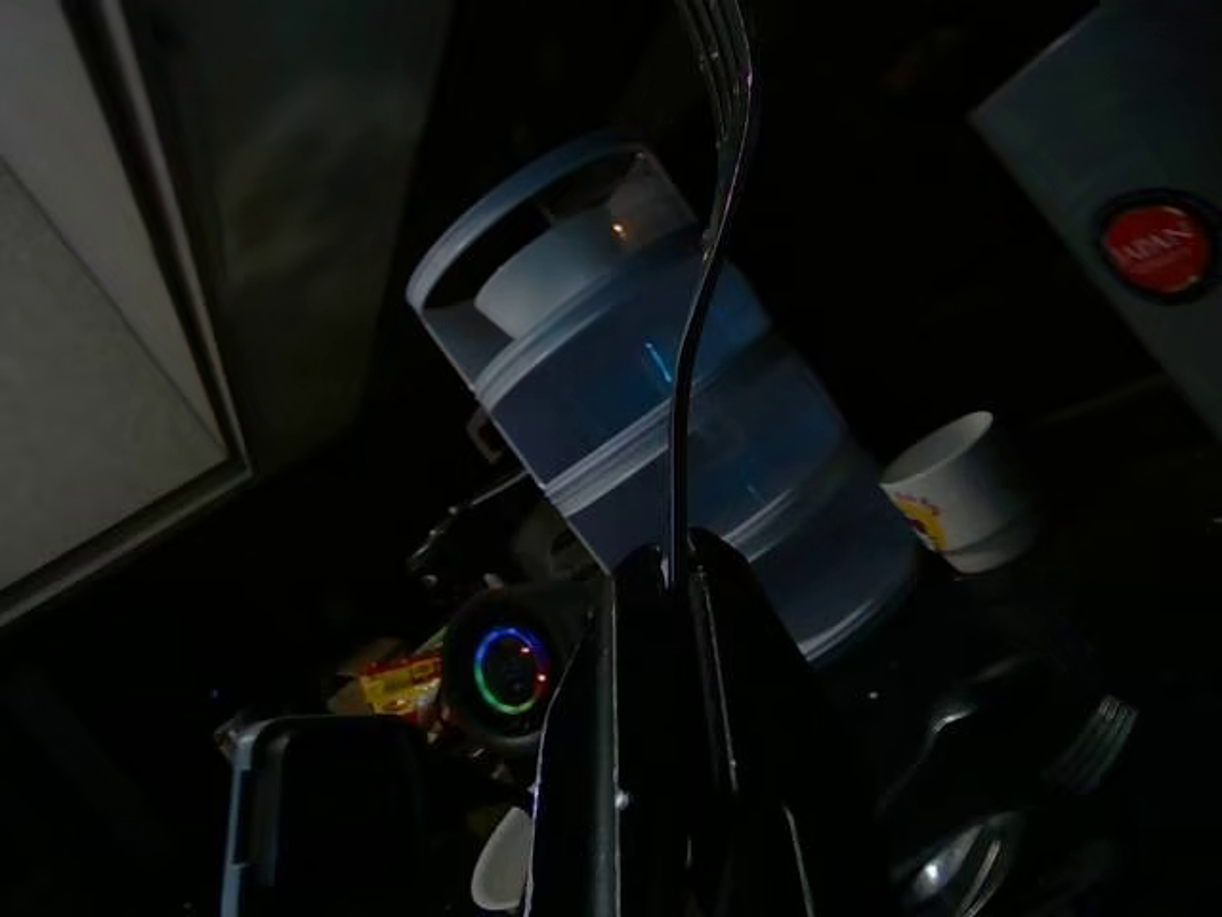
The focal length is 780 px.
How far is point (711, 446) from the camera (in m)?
0.549
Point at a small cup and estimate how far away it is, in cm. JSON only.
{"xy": [965, 497], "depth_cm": 47.8}
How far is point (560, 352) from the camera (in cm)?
59.3
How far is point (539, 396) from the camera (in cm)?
61.3
